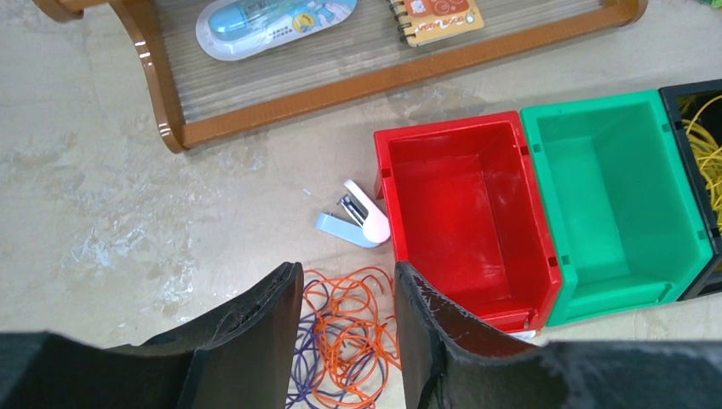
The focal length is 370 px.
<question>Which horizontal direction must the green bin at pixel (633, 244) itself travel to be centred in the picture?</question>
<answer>left</answer>
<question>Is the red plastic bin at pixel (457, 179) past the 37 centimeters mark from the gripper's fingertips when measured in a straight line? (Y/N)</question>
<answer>N</answer>
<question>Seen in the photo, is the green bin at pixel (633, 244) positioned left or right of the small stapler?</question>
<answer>right</answer>
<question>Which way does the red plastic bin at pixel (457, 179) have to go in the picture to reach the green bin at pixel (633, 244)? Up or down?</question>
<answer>down</answer>
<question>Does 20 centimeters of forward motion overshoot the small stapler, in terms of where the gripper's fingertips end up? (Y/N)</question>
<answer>Y</answer>
